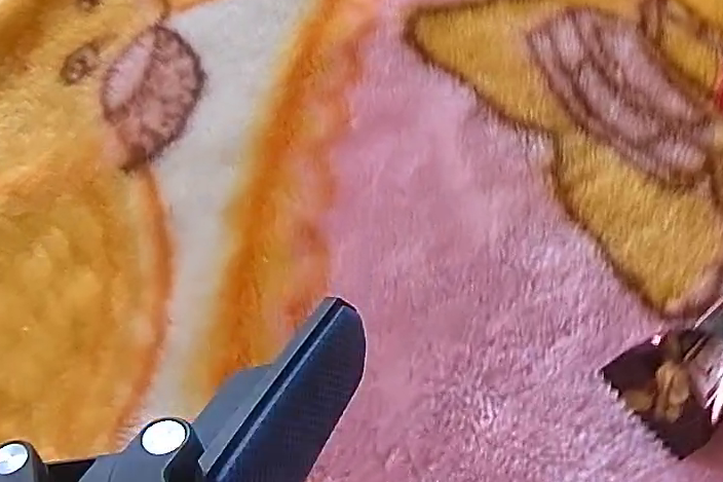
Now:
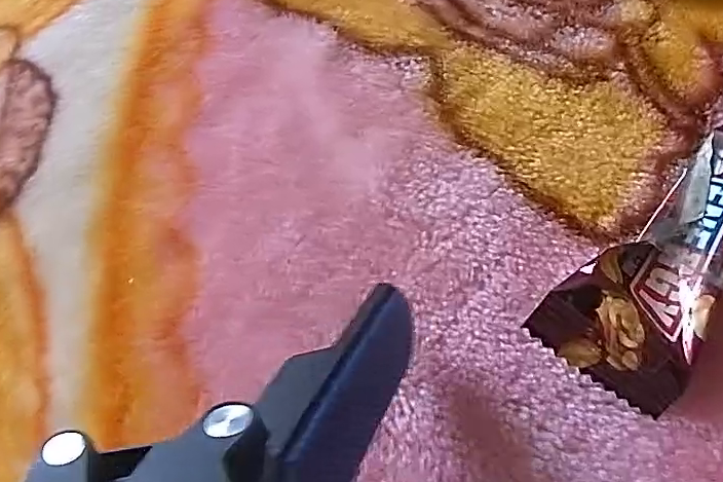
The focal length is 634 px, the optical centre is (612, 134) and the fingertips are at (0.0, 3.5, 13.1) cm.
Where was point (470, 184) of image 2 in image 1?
[573, 252]
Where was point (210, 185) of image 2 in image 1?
[349, 199]
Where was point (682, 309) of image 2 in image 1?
[718, 384]
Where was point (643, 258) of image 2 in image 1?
[696, 339]
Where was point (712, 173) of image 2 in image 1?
out of view
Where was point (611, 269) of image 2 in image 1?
[672, 342]
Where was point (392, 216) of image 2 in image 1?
[506, 263]
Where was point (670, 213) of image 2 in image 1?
out of view
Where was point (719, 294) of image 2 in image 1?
out of view
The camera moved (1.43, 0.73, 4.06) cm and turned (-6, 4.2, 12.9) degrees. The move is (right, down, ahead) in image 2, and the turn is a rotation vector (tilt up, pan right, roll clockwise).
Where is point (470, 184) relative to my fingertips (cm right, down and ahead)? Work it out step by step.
In image 1: (573, 252)
Lens distortion: small
With the camera's turn undone = (573, 252) rotated by (6, -4.2, -12.9) degrees = (547, 196)
Parallax in x = 547 - 470 = 77 px
Pixels from centre = 547 - 612 = -65 px
Depth = (focal length * move right - pixels from centre * move ahead) / parallax = (634 * 1.43 - (-65) * 4.06) / 77 = (906.62 - (-263.9)) / 77 = 1170.52 / 77 = 15.2 cm
Right of the camera = (x - centre x) * depth / focal length = (470 - 612) * 15.2 / 634 = -3.4 cm
Down from the camera = (y - centre y) * depth / focal length = (184 - 134) * 15.2 / 634 = 1.2 cm
From the fingertips = (right, down, depth) - fingertips = (-3.4, 1.2, 15.2) - (0.0, 3.5, 13.1) = (-3.4, -2.3, 2.1) cm
Between the fingers? no
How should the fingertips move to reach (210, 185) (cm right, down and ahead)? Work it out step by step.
In image 1: (349, 199)
Lens distortion: too large to triangulate
Depth by eye ≈ 14.1 cm
Right of the camera ≈ -10.5 cm
Down from the camera ≈ 1.3 cm
From the fingertips = (right, down, depth) - fingertips = (-10.5, 1.3, 14.1) - (0.0, 3.5, 13.1) = (-10.5, -2.2, 1.0) cm
Between the fingers? no
